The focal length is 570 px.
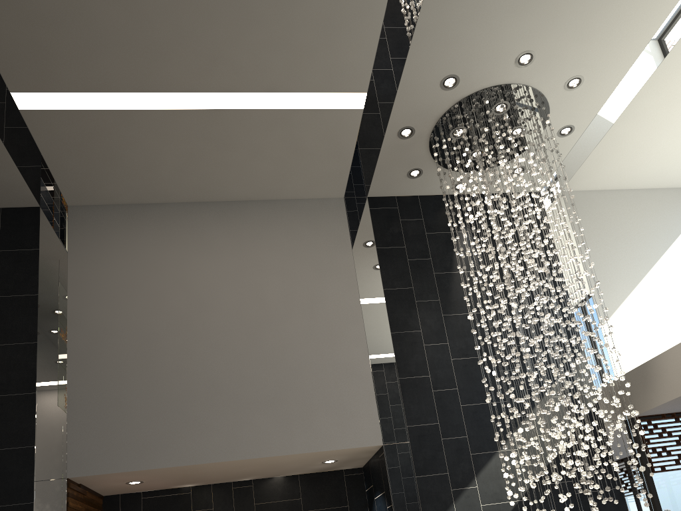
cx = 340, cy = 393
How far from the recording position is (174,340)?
20.4 feet

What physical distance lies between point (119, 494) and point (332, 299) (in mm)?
3443

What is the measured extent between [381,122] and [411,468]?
143 inches

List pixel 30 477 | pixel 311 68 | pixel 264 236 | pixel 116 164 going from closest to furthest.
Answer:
pixel 311 68, pixel 30 477, pixel 116 164, pixel 264 236

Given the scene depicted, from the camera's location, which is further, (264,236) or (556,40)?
(264,236)

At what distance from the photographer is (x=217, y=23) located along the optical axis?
4.67m

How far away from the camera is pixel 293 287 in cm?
662

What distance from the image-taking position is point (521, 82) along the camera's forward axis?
569 centimetres

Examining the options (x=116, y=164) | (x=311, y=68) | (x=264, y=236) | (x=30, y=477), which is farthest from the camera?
(x=264, y=236)

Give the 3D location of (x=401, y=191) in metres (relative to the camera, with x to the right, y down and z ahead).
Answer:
(0.76, -2.50, 7.13)

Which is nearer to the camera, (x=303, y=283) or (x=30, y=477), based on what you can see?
(x=30, y=477)

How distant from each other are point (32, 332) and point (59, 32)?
112 inches

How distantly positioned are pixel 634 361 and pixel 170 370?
5.43m

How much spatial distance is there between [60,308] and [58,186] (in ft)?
4.38

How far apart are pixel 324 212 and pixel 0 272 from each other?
3683mm

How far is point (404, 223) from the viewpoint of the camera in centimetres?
709

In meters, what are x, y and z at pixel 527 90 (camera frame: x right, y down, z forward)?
(1.89, -3.06, 5.80)

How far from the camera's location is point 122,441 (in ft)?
19.1

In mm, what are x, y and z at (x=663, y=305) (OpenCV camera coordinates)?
(4076, -1114, 7240)

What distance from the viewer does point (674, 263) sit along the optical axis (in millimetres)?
7457

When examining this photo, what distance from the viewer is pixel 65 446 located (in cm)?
573

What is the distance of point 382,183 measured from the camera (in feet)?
22.7

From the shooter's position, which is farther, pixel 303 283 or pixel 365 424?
pixel 303 283
